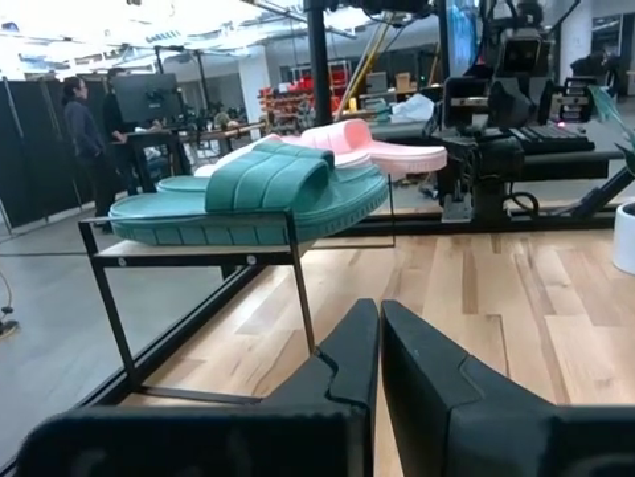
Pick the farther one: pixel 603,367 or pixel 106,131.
pixel 106,131
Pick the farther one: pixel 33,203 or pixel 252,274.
pixel 33,203
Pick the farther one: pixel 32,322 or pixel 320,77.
pixel 32,322
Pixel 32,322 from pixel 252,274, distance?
270 centimeters
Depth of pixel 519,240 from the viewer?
59 centimeters
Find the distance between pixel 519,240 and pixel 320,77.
71 centimeters
